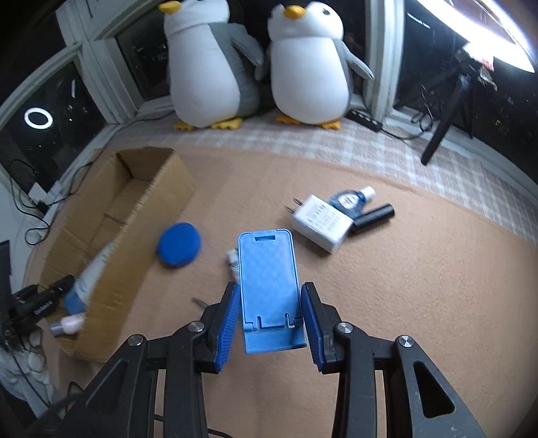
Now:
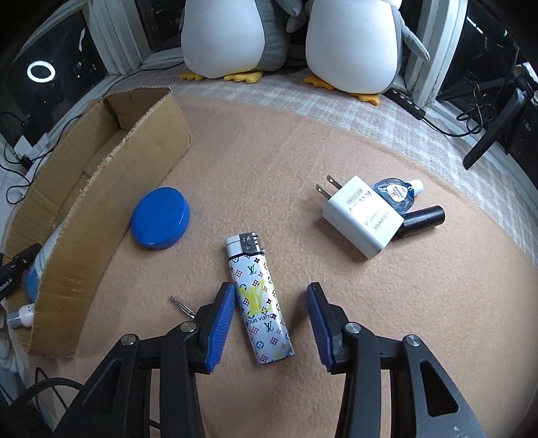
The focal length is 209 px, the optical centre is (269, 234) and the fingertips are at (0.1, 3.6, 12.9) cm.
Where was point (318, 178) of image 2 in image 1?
[289, 201]
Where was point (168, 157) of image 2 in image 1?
[179, 200]
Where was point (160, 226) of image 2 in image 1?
[180, 251]
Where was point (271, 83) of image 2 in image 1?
[250, 127]
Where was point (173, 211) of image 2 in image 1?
[188, 239]
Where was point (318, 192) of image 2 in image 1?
[288, 211]
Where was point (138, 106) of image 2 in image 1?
[148, 160]
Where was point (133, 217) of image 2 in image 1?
[159, 246]
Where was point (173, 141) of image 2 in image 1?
[182, 188]
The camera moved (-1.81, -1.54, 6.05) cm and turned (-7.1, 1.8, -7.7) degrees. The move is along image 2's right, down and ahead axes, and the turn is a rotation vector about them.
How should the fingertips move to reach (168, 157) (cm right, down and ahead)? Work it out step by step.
In image 1: (179, 200)
Lens distortion: too large to triangulate
Depth ≈ 15.7 cm
Right of the camera ≈ -8.8 cm
Down from the camera ≈ -6.7 cm
Offset = (right, down, depth) − fingertips = (-8.8, -6.7, 15.7) − (0.1, 3.6, 12.9) = (-8.9, -10.3, 2.8) cm
Would closing now pinch that exact spot? no
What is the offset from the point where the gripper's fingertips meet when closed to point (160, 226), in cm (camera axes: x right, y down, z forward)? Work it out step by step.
In image 1: (180, 251)
Lens distortion: noticeable, but triangulation still works here
Without the rotation = (180, 251) rotated by (7.1, -1.8, 7.7) degrees = (172, 212)
Parallax in y = 212 − 226 = -14 px
Pixels from centre = 212 − 234 = -22 px
Depth = (focal length × move down − pixels from centre × move ahead) / parallax = (209 × (-1.54) − (-22) × 6.05) / (-14) = (-321.86 − (-133.1)) / (-14) = -188.76 / (-14) = 13.5 cm
Right of the camera ≈ -7.8 cm
Down from the camera ≈ -0.5 cm
Offset = (right, down, depth) − fingertips = (-7.8, -0.5, 13.5) − (0.1, 3.6, 12.9) = (-7.9, -4.1, 0.6) cm
Would closing now pinch that exact spot? no
